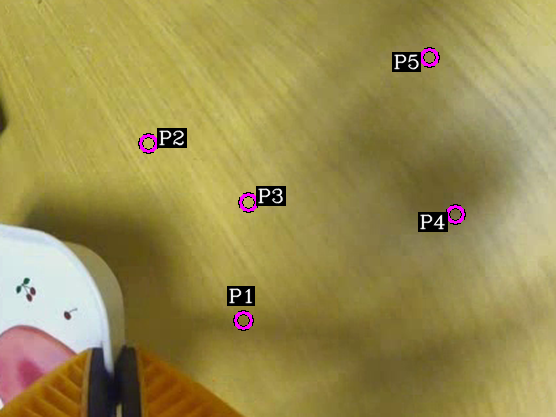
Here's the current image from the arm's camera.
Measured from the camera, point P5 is 0.17 meters away.
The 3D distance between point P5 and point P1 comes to 0.17 meters.
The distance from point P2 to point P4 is 0.16 meters.
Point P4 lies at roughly 0.17 meters from the camera.
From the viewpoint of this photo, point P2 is 0.22 meters away.
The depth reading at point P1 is 0.22 meters.
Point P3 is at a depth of 0.21 meters.
